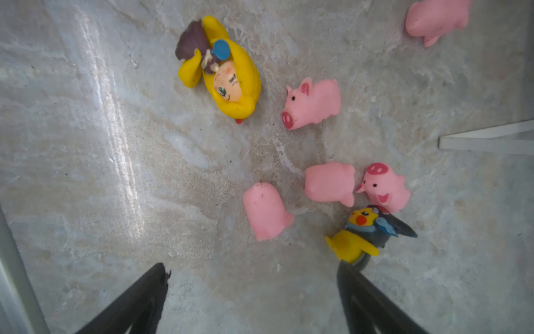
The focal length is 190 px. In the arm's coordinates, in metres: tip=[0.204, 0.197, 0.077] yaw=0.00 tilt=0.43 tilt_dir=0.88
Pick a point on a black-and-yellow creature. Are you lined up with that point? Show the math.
Black-and-yellow creature: at (371, 225)
Going straight down, the gripper lands at: (234, 218)
Offset right in the picture: about 0.109 m
Offset up in the picture: about -0.002 m
Picture right, in the arm's axes = (cos(yaw), sin(yaw)) = (cos(0.00), sin(0.00)) = (1.000, 0.000)
Picture up, in the arm's axes = (-sin(yaw), cos(yaw)) = (0.000, 1.000)
Move = offset right * picture right + offset up * picture up = 0.109 * (1.000, 0.000) + (-0.002) * (0.000, 1.000) = (0.109, -0.002) m
New position = tip + move = (0.204, 0.197) + (0.109, -0.002) = (0.313, 0.195) m
Distance to move = sqrt(0.109^2 + (-0.002)^2) = 0.109 m
Lined up (within 0.02 m)? 0.109 >= 0.02, so no
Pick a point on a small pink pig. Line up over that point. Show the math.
Small pink pig: at (312, 102)
Going straight down, the gripper lands at: (234, 218)
Offset right in the picture: about 0.049 m
Offset up in the picture: about 0.087 m
Picture right, in the arm's axes = (cos(yaw), sin(yaw)) = (cos(0.00), sin(0.00)) = (1.000, 0.000)
Picture up, in the arm's axes = (-sin(yaw), cos(yaw)) = (0.000, 1.000)
Move = offset right * picture right + offset up * picture up = 0.049 * (1.000, 0.000) + 0.087 * (0.000, 1.000) = (0.049, 0.087) m
New position = tip + move = (0.204, 0.197) + (0.049, 0.087) = (0.253, 0.284) m
Distance to move = sqrt(0.049^2 + 0.087^2) = 0.100 m
Lined up to begin with (within 0.02 m)? 0.100 >= 0.02, so no
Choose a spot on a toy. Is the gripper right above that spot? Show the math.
Toy: at (432, 16)
Going straight down, the gripper lands at: (234, 218)
Offset right in the picture: about 0.159 m
Offset up in the picture: about 0.157 m
Picture right, in the arm's axes = (cos(yaw), sin(yaw)) = (cos(0.00), sin(0.00)) = (1.000, 0.000)
Picture up, in the arm's axes = (-sin(yaw), cos(yaw)) = (0.000, 1.000)
Move = offset right * picture right + offset up * picture up = 0.159 * (1.000, 0.000) + 0.157 * (0.000, 1.000) = (0.159, 0.157) m
New position = tip + move = (0.204, 0.197) + (0.159, 0.157) = (0.363, 0.354) m
Distance to move = sqrt(0.159^2 + 0.157^2) = 0.223 m
Lined up (within 0.02 m)? 0.223 >= 0.02, so no
